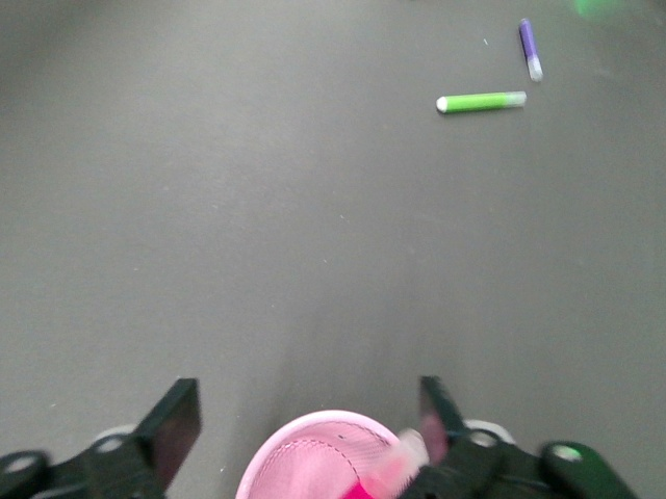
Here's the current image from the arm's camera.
Operator: Which of the cup located at column 323, row 458 and the marker located at column 390, row 473 is the camera farther from?
Robot: I think the cup.
Operator: I'd like the distance from the camera to the spot at column 150, row 240. Answer in cm.
Robot: It's 32.4 cm away.
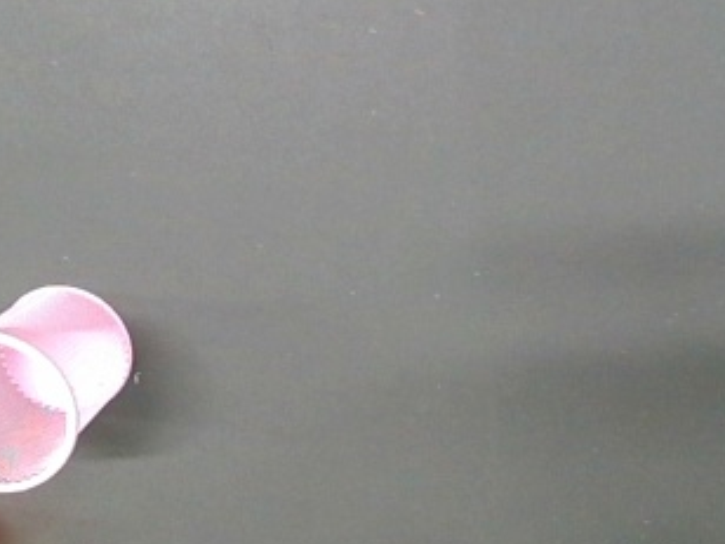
Operator: I'd like the distance from the camera to the spot at column 377, row 201. Answer in cm.
Robot: It's 52.9 cm away.
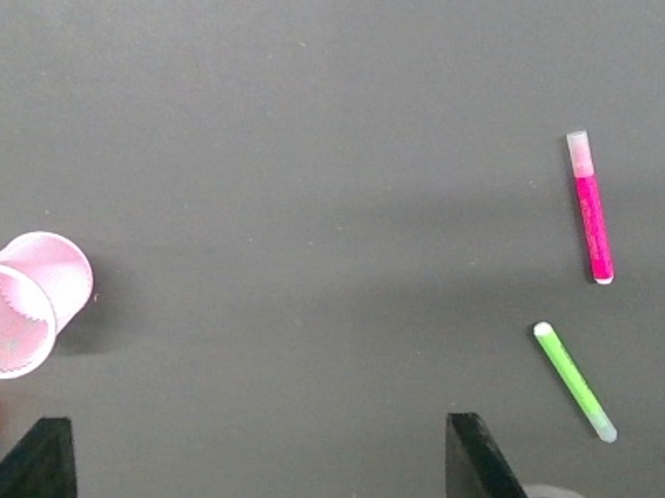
Operator: I'd like the distance from the camera to the spot at column 524, row 90. Answer in cm.
Robot: It's 51.2 cm away.
